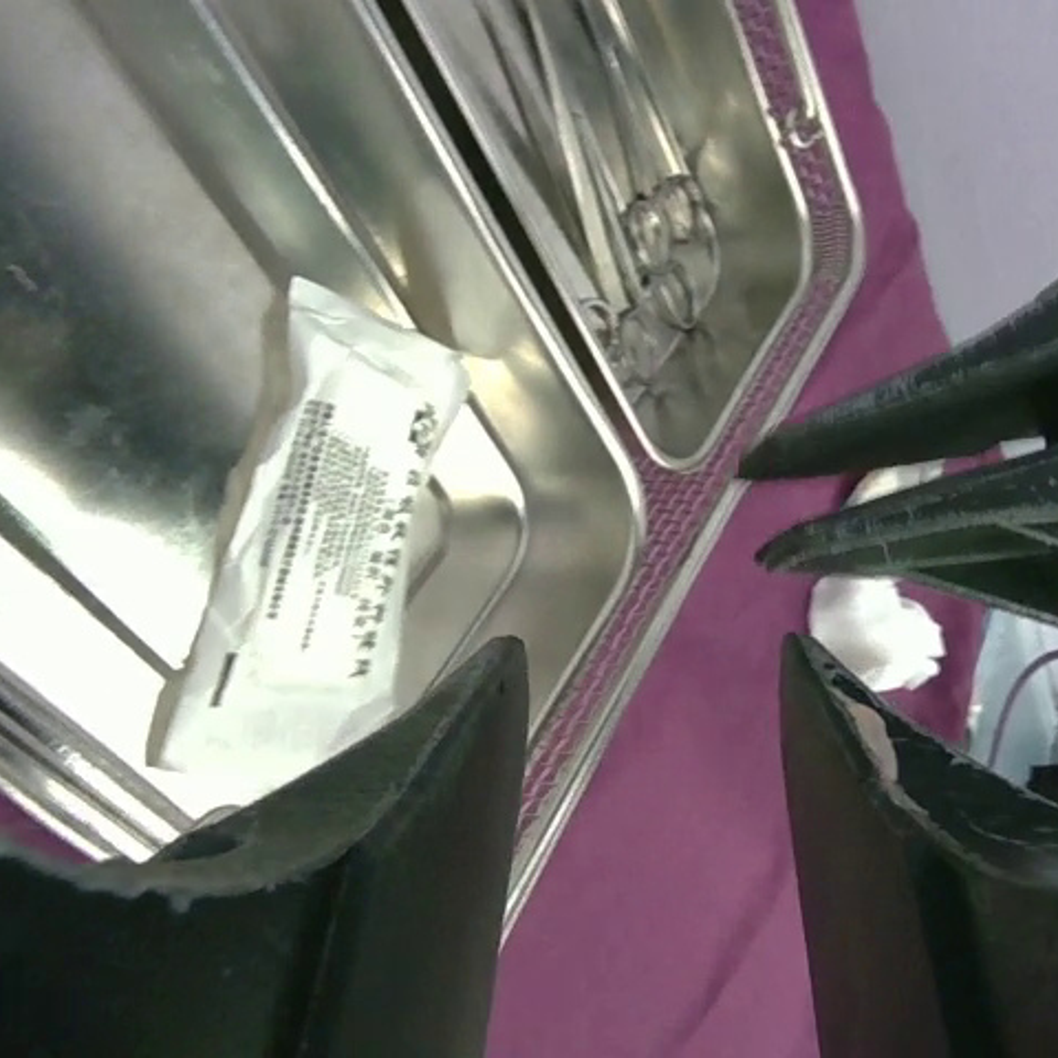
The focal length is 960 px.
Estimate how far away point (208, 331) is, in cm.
23.1
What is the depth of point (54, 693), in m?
0.200
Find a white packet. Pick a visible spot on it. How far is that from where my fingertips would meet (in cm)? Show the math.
Where the fingertips would meet: pixel (648, 651), depth ~ 14.9 cm
White packet: pixel (278, 693), depth ~ 23.4 cm
Forward = object depth - fingertip depth = 23.4 - 14.9 = 8.5 cm
Right of the fingertips ~ -9.2 cm
Down from the fingertips ~ 2.1 cm
Distance = sqrt(forward**2 + right**2 + down**2) = sqrt(8.5**2 + (-9.2)**2 + 2.1**2) = 12.7 cm
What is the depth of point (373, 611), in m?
0.255
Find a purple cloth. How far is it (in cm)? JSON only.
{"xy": [655, 964], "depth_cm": 38.7}
